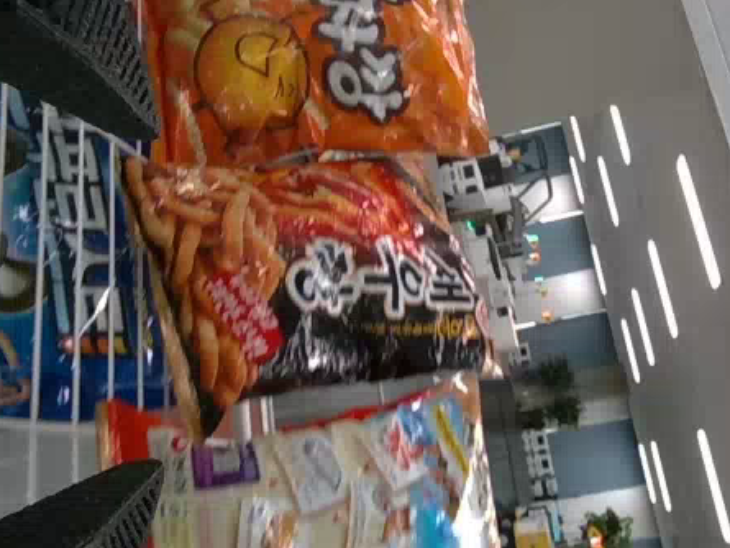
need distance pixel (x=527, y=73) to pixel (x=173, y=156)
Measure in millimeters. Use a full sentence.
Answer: Taking depth into account, pixel (x=527, y=73) and pixel (x=173, y=156) are 1883 mm apart.
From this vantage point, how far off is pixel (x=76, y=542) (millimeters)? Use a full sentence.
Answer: The camera sees pixel (x=76, y=542) at a depth of 125 mm.
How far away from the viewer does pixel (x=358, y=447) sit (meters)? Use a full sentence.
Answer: Pixel (x=358, y=447) lies at roughly 0.327 m from the camera.
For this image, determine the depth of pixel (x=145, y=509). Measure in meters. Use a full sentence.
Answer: Pixel (x=145, y=509) lies at roughly 0.150 m from the camera.
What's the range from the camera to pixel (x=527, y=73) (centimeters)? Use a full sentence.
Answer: Pixel (x=527, y=73) lies at roughly 207.9 cm from the camera.
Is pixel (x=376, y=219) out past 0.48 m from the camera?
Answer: no
